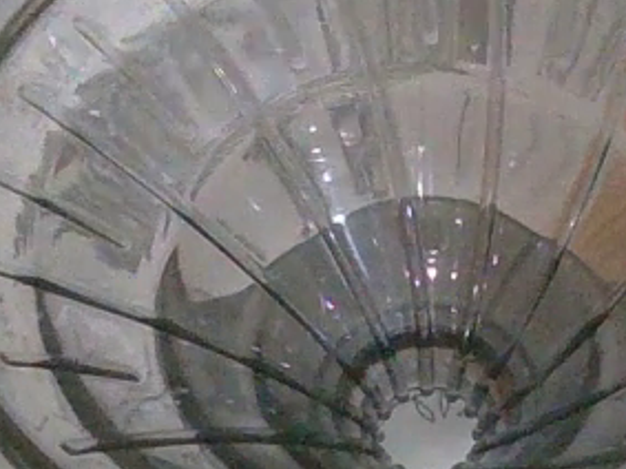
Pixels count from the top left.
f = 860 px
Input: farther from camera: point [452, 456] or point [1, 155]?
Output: Point [452, 456].
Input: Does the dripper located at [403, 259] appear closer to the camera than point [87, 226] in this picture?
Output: No.
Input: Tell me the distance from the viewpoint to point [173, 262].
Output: 12.6cm.
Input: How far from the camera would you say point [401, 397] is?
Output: 15.5cm.
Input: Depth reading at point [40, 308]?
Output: 10.2cm.
